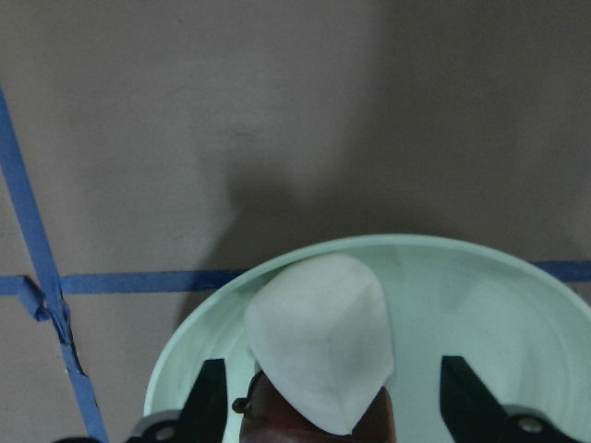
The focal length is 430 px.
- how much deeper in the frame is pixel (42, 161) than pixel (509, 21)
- 2.3 centimetres
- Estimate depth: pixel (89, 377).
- 20.6 centimetres
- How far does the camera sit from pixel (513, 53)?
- 14.6 centimetres
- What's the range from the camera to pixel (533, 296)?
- 16.6 centimetres
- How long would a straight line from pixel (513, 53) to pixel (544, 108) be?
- 2.3 centimetres
